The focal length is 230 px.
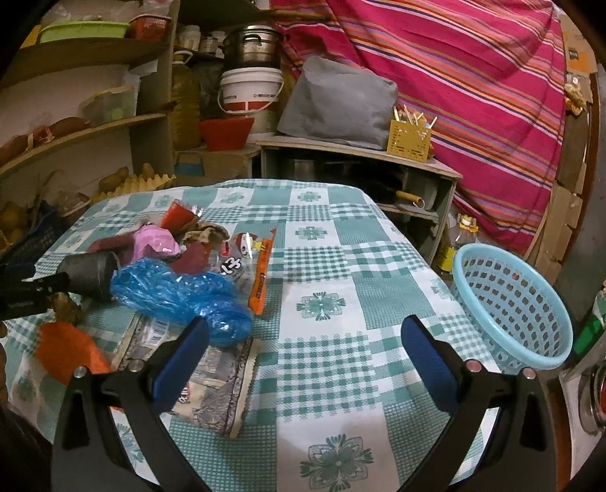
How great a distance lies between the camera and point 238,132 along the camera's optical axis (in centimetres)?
79.2

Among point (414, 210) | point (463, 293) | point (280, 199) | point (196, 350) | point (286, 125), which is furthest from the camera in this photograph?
point (286, 125)

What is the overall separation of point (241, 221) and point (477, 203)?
4.153ft

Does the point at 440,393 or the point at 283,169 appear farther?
the point at 283,169

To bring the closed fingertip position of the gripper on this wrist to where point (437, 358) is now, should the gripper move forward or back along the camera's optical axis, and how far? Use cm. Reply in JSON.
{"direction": "back", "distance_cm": 5.8}

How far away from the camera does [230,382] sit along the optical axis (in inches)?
5.74

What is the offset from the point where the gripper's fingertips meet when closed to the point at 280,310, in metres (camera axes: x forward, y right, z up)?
(0.092, -0.024, -0.024)

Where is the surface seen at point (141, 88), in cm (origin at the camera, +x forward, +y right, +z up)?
(59.3, -65.2, 64.2)

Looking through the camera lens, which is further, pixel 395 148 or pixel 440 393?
pixel 395 148

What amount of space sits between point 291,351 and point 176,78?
3.512 feet

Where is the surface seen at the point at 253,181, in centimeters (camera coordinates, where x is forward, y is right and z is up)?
(49.3, -11.1, 14.7)

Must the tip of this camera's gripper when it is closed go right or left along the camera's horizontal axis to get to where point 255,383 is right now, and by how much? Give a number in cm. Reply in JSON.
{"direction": "left", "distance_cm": 3.8}

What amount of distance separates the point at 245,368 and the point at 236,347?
19 mm

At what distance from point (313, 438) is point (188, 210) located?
1.024 ft

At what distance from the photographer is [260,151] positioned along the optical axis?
0.825m

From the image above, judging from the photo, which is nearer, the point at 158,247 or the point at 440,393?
the point at 440,393

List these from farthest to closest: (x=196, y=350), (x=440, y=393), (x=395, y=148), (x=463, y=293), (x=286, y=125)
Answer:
1. (x=286, y=125)
2. (x=395, y=148)
3. (x=463, y=293)
4. (x=196, y=350)
5. (x=440, y=393)

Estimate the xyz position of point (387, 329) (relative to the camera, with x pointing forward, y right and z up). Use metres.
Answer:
(0.203, 0.079, -0.078)

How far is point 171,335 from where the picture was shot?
0.557 feet

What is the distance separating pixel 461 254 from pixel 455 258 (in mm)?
21

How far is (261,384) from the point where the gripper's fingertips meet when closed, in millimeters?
78

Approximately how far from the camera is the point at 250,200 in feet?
1.495

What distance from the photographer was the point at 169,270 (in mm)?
175

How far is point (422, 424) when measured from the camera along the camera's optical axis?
0.122 metres

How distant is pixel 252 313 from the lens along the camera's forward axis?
161mm

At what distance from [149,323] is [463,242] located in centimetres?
123.4

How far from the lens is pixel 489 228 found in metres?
1.081
